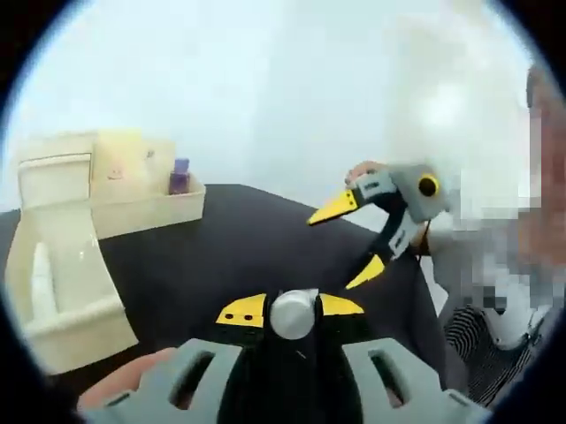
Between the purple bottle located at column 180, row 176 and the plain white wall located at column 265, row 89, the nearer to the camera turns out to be the purple bottle.
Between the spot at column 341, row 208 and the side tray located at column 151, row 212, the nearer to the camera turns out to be the spot at column 341, row 208.
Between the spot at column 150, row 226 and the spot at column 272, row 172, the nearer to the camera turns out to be the spot at column 150, row 226.
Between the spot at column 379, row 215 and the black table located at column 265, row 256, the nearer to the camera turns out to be the black table located at column 265, row 256.
